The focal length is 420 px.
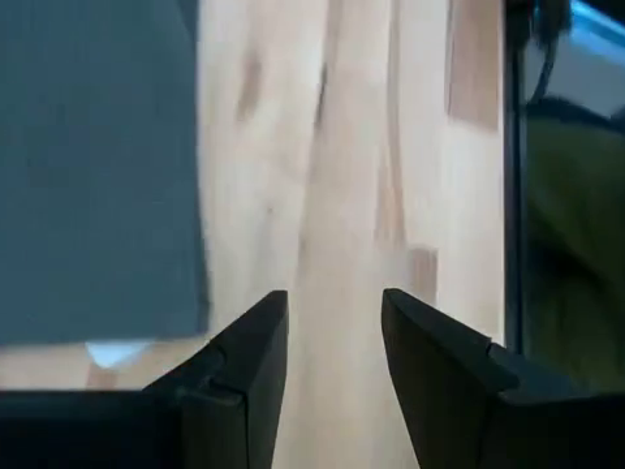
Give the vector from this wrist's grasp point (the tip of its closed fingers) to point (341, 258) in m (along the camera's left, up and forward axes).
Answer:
(-0.009, 0.007, 0.122)

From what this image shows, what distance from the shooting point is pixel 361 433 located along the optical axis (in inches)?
8.52

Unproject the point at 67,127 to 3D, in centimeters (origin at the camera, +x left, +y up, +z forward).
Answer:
(11.3, 5.0, 19.1)

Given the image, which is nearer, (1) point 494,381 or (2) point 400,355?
(1) point 494,381

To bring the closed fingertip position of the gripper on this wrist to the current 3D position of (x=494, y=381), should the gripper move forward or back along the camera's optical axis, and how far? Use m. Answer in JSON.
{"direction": "back", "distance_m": 0.047}

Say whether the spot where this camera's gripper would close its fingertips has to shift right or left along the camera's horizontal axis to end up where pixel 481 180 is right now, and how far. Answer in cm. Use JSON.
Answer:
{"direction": "right", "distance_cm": 10.4}

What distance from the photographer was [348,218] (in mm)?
238

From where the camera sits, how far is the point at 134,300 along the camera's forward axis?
0.617 ft

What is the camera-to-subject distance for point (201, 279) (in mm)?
201

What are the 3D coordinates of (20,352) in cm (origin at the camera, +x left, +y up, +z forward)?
(12.0, -4.8, 16.8)

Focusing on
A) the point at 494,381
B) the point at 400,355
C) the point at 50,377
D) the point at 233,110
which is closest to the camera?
the point at 494,381

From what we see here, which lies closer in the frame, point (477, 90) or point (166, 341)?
point (166, 341)

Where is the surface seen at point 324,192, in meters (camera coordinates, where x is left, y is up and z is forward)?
(-0.007, 0.024, 0.236)

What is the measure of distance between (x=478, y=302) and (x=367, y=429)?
0.340 feet

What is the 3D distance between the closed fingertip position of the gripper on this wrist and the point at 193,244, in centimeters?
11.5

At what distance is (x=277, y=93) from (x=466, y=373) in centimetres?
20.4

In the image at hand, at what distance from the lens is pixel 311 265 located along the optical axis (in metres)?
0.224

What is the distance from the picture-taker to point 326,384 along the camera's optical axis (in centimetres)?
21.5

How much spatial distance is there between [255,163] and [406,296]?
0.473ft

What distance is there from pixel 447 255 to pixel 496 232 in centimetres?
4.5

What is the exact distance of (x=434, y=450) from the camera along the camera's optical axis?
76mm

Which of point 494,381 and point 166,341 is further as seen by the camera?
point 166,341

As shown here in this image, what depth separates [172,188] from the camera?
0.671ft

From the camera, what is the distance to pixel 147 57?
0.212 meters

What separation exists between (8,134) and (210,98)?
0.094m

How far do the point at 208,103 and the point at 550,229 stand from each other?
239 mm

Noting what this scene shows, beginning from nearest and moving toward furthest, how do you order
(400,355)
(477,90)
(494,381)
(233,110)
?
(494,381), (400,355), (233,110), (477,90)
